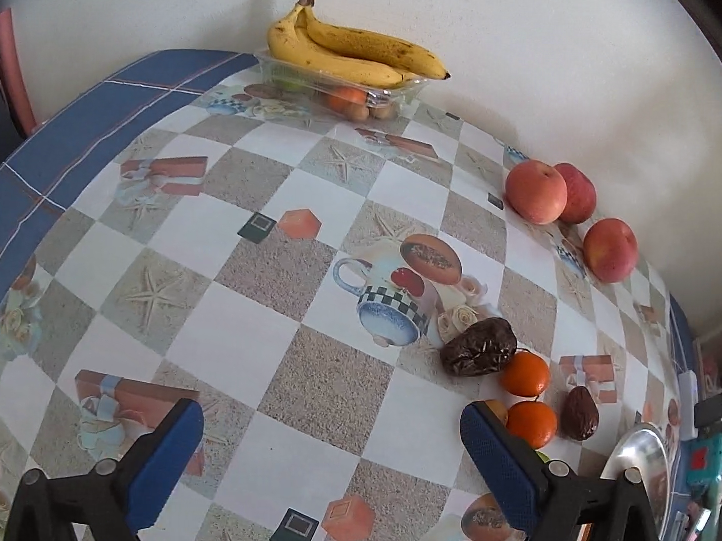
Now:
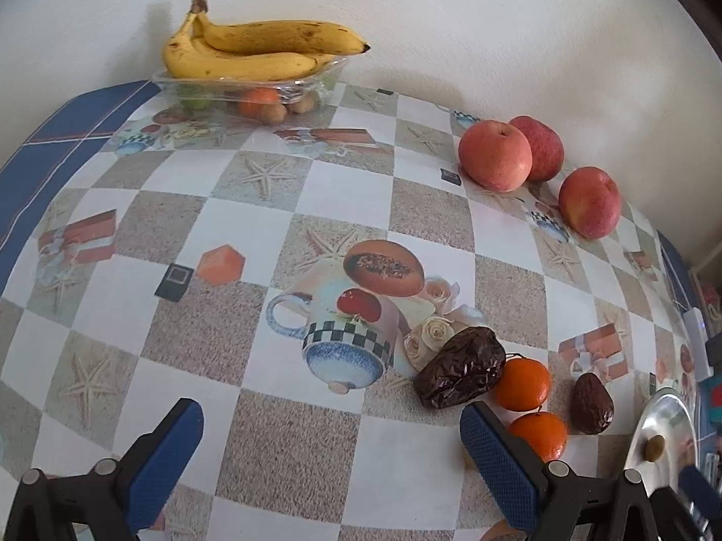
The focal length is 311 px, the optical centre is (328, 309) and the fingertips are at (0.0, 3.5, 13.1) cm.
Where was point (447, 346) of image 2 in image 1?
[472, 326]
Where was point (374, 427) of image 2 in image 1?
[403, 380]
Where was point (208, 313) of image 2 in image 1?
[283, 258]
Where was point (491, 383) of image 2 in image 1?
[502, 364]
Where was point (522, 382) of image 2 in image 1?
[527, 370]
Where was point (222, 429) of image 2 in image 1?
[277, 354]
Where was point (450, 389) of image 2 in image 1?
[469, 360]
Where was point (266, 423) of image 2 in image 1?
[316, 356]
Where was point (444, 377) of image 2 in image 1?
[466, 349]
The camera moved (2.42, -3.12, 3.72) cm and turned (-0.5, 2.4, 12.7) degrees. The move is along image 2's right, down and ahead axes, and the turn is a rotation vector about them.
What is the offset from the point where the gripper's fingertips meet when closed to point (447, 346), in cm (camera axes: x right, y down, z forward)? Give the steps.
Same point in image 1: (472, 326)
Lens distortion: small
Corrected for the turn = (472, 326) rotated by (0.5, -2.4, -12.7) degrees = (456, 293)
Disparity in y = 293 - 346 = -53 px
Pixels from centre = 293 - 309 = -16 px
Depth = (focal length * move down - pixels from centre * move ahead) / disparity = (311 * (-3.12) - (-16) * 3.72) / (-53) = (-970.32 - (-59.52)) / (-53) = -910.8 / (-53) = 17.2 cm
Right of the camera ~ 7.0 cm
Down from the camera ~ 2.1 cm
Offset = (right, down, depth) - fingertips = (7.0, 2.1, 17.2) - (0.0, 3.5, 13.1) = (7.0, -1.4, 4.1) cm
Would closing now pinch that exact spot? no
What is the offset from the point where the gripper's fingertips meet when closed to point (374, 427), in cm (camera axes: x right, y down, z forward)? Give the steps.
Same point in image 1: (403, 380)
Lens distortion: too large to triangulate
Depth ~ 16.0 cm
Right of the camera ~ 2.5 cm
Down from the camera ~ 6.5 cm
Offset = (right, down, depth) - fingertips = (2.5, 6.5, 16.0) - (0.0, 3.5, 13.1) = (2.5, 3.0, 2.9) cm
Would closing now pinch that exact spot? no
